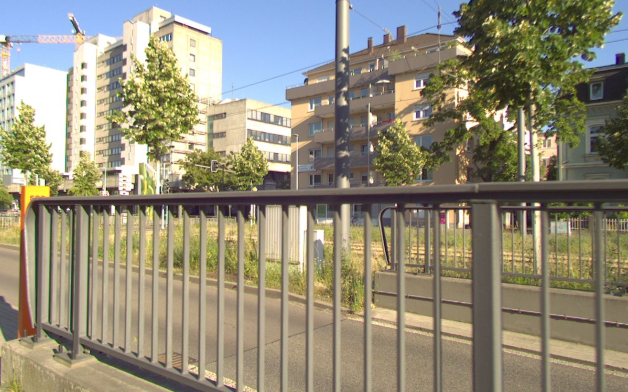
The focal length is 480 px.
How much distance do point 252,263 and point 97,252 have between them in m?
4.96

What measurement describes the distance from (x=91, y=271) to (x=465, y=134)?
32840 mm

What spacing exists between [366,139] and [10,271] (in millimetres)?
40693

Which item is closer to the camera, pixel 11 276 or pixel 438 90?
pixel 11 276

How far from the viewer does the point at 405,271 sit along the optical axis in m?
9.57

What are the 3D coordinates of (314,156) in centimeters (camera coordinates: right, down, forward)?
(-2, -425, 5309)

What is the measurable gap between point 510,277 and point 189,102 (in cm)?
1010

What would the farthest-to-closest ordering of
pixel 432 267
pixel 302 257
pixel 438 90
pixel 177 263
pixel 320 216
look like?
1. pixel 320 216
2. pixel 438 90
3. pixel 177 263
4. pixel 302 257
5. pixel 432 267

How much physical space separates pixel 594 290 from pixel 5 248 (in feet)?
53.7

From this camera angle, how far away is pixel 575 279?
608cm

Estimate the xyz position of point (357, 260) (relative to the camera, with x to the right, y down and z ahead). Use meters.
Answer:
(0.84, 1.24, 9.48)

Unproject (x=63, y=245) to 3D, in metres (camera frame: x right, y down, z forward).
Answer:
(-7.83, 1.50, 14.32)

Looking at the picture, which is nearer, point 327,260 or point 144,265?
point 327,260

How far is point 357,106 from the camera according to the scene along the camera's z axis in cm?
4751

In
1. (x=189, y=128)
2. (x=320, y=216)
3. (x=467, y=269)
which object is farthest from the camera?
(x=320, y=216)

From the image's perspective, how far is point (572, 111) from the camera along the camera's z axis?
34707 millimetres

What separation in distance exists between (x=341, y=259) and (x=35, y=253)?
9.89 m

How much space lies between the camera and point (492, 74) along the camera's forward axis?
829cm

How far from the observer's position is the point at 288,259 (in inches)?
355

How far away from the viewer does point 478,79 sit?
8371 millimetres

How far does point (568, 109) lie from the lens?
34.7 m

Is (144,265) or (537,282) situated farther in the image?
(144,265)

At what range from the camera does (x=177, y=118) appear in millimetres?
13143
